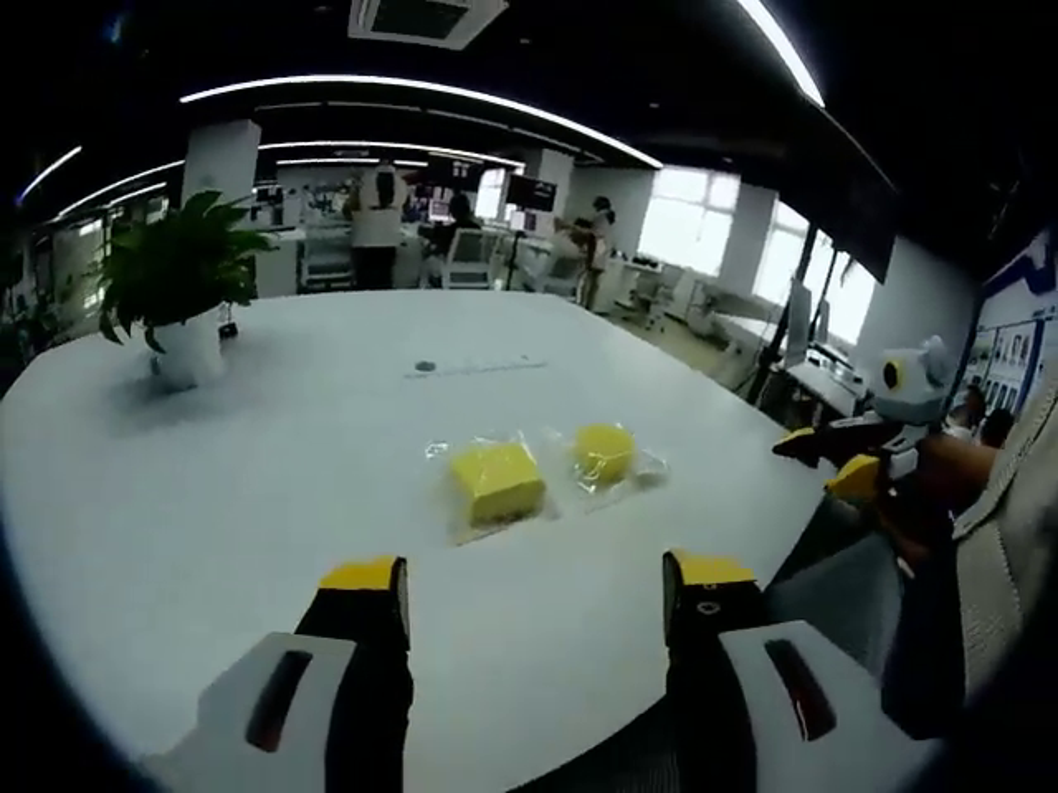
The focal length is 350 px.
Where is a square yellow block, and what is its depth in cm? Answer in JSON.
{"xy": [496, 481], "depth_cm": 34.4}
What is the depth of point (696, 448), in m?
0.55
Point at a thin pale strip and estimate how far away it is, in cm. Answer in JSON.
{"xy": [485, 365], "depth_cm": 67.0}
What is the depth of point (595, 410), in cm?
59.4
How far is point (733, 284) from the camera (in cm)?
432.3
